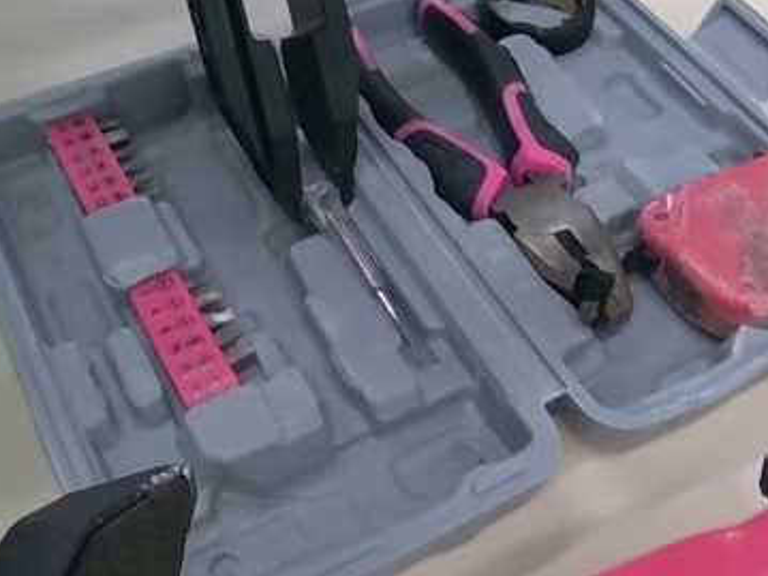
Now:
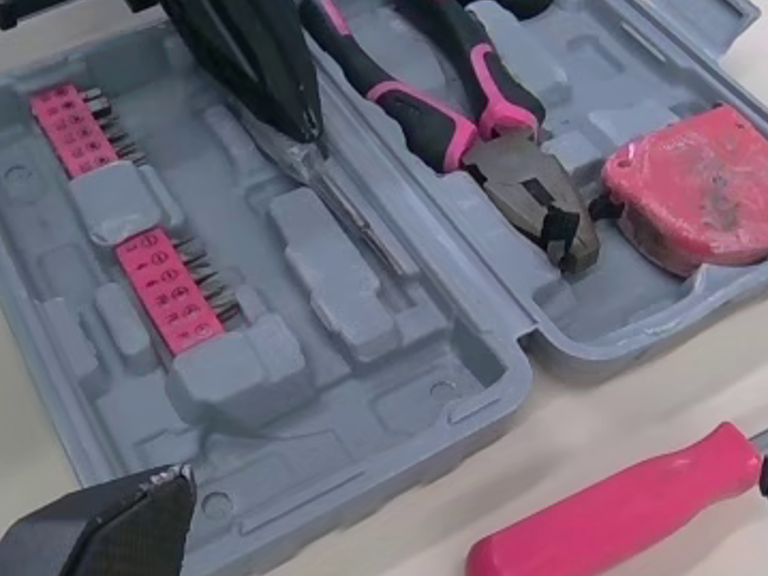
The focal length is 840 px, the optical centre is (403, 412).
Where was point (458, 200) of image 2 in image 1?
[487, 250]
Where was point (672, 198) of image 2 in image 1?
[711, 254]
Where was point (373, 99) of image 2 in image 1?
[401, 139]
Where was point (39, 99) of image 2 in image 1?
[56, 129]
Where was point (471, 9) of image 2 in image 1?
[504, 45]
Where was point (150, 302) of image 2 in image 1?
[164, 350]
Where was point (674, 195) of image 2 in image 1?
[714, 252]
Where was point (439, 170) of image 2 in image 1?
[468, 217]
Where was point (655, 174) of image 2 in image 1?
[693, 228]
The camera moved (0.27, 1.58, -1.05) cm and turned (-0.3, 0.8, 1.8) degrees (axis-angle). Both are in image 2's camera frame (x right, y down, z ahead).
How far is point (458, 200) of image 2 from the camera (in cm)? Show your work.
In image 1: (487, 250)
Lens distortion: small
Corrected for the turn = (487, 250) rotated by (0.3, -0.8, -1.8) degrees = (470, 243)
Parallax in y = 243 - 200 = 43 px
Pixels from centre = 243 - 412 = -169 px
Depth = (focal length * move down - pixels from centre * move ahead) / parallax = (840 * 1.58 - (-169) * (-1.05)) / 43 = (1327.2 - 177.45) / 43 = 1149.75 / 43 = 26.7 cm
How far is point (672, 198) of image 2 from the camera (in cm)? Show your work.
In image 1: (711, 254)
Lens distortion: small
Corrected for the turn = (711, 254) rotated by (0.3, -0.8, -1.8) degrees = (693, 241)
Parallax in y = 241 - 198 = 43 px
Pixels from centre = 241 - 412 = -171 px
Depth = (focal length * move down - pixels from centre * move ahead) / parallax = (840 * 1.58 - (-171) * (-1.05)) / 43 = (1327.2 - 179.55) / 43 = 1147.65 / 43 = 26.7 cm
